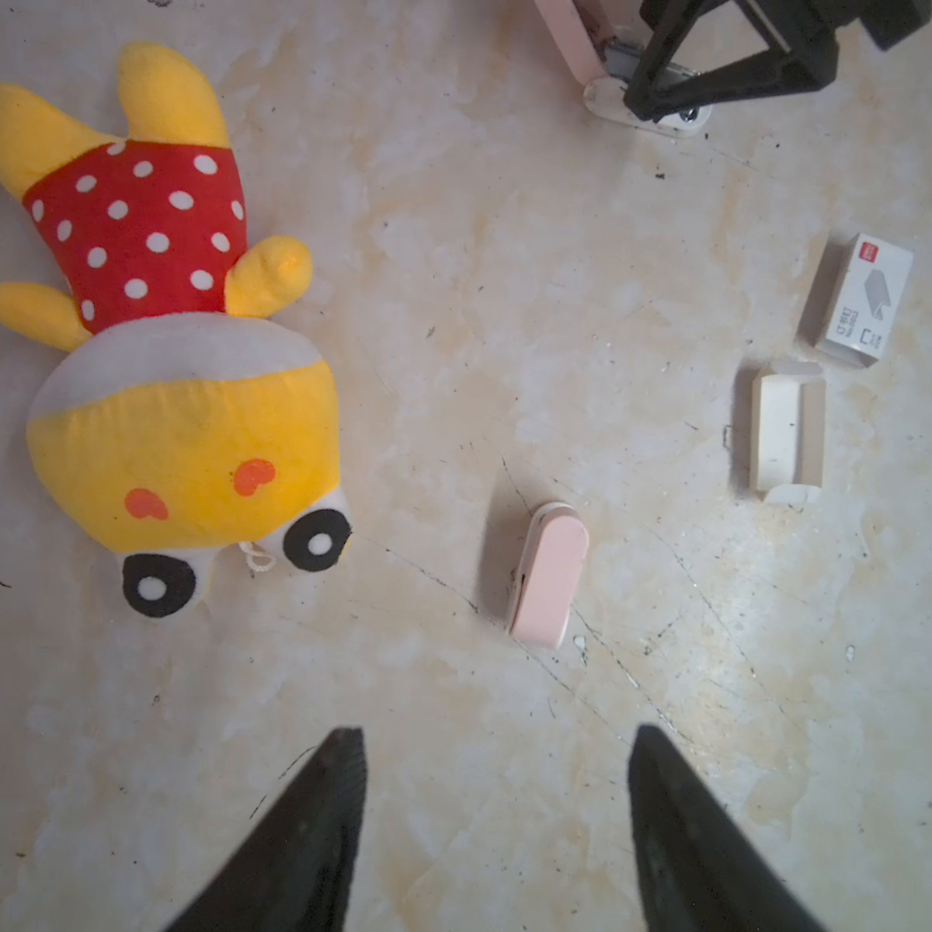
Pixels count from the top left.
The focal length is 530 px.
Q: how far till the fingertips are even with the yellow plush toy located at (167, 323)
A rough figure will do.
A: 15 centimetres
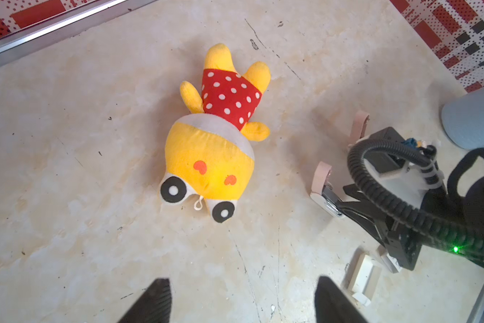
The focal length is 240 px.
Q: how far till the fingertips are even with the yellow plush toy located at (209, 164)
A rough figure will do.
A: 18 centimetres
